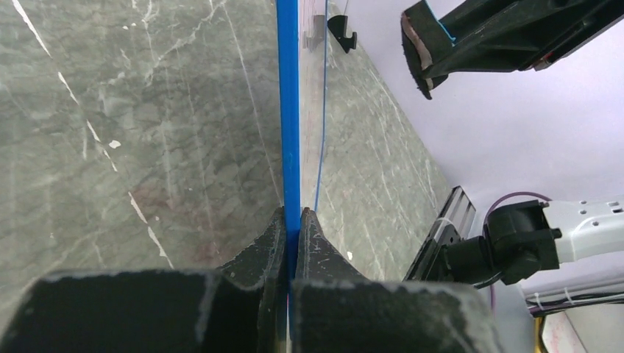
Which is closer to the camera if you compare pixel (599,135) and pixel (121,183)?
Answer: Pixel (121,183).
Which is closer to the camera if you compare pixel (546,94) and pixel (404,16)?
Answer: Pixel (404,16).
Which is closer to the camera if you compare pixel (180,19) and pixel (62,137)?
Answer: Pixel (62,137).
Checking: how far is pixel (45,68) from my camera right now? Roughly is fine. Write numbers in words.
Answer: Twenty-one centimetres.
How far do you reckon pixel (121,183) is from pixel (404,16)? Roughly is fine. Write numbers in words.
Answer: Twenty-one centimetres.
